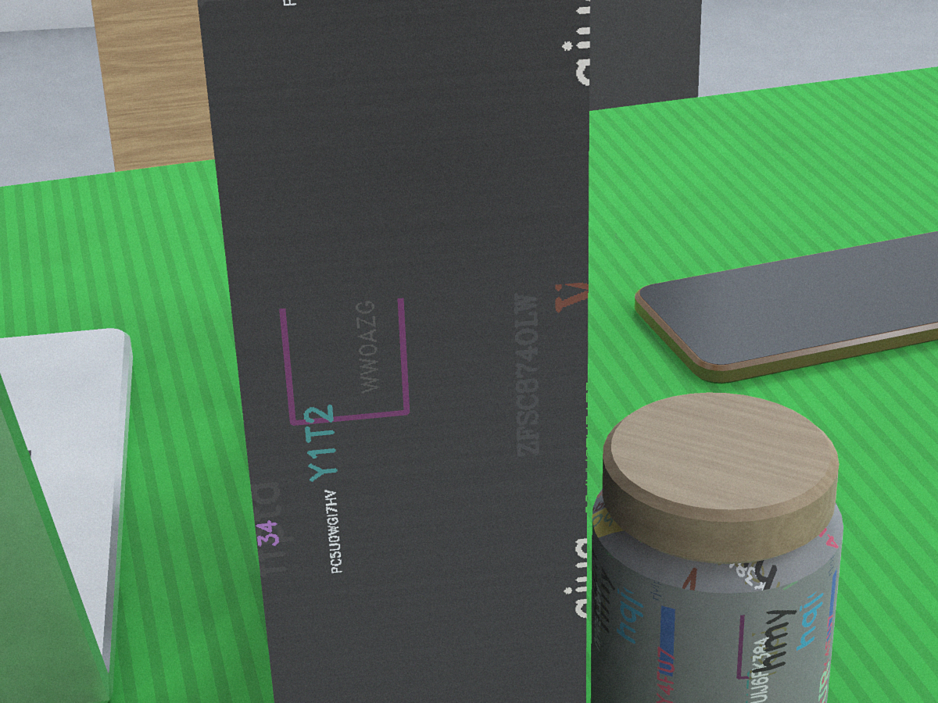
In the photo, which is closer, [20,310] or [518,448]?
[518,448]

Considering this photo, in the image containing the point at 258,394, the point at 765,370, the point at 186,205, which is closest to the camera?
the point at 258,394

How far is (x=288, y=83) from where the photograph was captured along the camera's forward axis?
0.24 m

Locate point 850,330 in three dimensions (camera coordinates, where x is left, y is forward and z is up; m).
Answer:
(-0.149, 0.666, 0.008)

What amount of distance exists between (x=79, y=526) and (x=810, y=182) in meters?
0.41

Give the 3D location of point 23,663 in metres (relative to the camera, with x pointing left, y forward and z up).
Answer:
(0.120, 0.460, -0.084)

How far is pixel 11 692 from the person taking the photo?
475mm

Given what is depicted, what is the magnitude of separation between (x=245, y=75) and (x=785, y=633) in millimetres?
216

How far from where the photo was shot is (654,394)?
644 mm

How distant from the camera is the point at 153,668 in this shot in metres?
0.51

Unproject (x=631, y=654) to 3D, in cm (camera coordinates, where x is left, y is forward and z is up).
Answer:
(-3.9, 41.0, -7.3)

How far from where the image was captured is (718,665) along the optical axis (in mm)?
400

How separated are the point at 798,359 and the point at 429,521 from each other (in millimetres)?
395

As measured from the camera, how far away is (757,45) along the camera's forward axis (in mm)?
3070

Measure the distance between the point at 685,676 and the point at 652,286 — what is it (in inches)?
12.56

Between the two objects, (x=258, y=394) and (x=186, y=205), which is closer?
(x=258, y=394)

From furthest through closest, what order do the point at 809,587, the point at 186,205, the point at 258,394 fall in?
1. the point at 186,205
2. the point at 809,587
3. the point at 258,394

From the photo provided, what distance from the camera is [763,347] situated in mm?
656

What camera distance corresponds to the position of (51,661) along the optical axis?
1.513 ft

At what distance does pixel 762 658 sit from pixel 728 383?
0.26m

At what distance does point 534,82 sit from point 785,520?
169 mm

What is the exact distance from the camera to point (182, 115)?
1.87 metres

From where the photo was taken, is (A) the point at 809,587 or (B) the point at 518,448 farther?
(A) the point at 809,587
